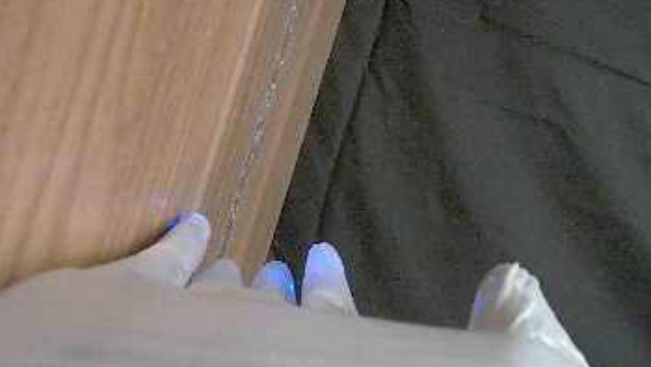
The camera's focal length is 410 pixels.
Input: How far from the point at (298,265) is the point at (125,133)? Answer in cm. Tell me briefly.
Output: distance from the point at (125,133) to the point at (298,265) is roughly 43.7 centimeters
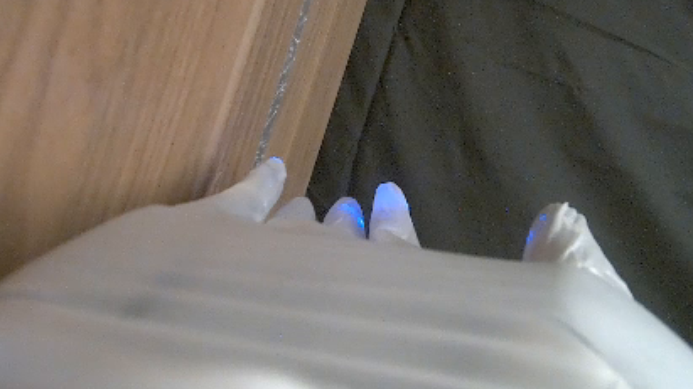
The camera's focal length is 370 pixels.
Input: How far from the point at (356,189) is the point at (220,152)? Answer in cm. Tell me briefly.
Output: distance from the point at (220,152) to the point at (356,189) is roughly 33.8 centimeters
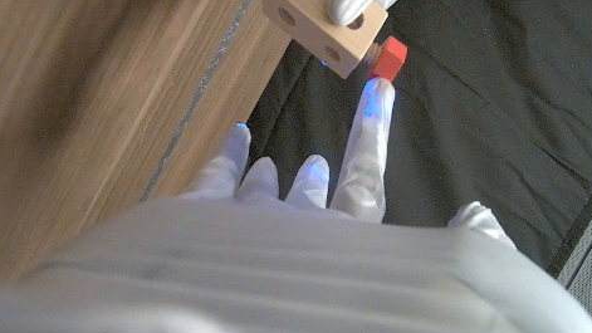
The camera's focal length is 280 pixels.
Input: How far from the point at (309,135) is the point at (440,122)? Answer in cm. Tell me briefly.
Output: distance from the point at (440,122) to the point at (309,135) is roughly 30.1 centimeters
